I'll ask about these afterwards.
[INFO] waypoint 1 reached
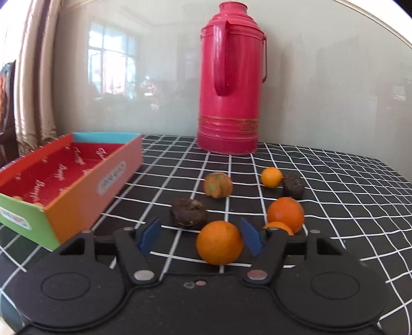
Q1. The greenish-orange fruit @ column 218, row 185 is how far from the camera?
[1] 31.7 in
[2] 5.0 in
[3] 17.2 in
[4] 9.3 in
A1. 4

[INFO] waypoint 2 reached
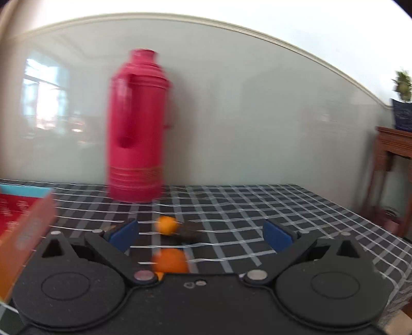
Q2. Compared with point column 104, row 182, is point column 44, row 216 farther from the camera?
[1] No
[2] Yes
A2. 1

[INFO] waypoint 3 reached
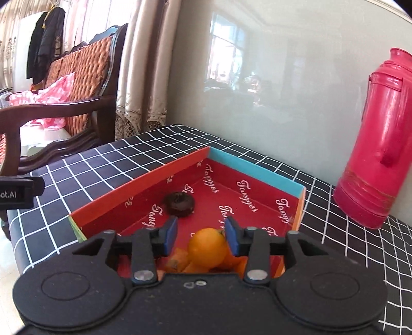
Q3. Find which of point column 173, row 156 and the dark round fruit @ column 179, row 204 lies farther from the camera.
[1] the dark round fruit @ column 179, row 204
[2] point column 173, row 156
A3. 2

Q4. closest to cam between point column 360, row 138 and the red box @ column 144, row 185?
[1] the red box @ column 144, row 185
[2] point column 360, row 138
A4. 1

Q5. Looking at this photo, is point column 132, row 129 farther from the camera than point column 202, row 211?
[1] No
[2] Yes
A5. 2

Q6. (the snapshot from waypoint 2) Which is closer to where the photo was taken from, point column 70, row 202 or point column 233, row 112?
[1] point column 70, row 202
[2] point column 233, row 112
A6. 1

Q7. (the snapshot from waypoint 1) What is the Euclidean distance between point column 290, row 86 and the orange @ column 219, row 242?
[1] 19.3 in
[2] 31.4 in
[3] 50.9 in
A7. 1

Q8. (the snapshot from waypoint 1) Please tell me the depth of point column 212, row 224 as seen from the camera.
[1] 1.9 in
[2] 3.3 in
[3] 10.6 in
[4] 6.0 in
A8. 4

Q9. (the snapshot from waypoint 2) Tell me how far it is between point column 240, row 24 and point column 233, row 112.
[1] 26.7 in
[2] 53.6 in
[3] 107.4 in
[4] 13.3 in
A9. 4

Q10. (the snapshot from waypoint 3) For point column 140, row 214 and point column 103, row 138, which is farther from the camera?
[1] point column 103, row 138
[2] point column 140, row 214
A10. 1

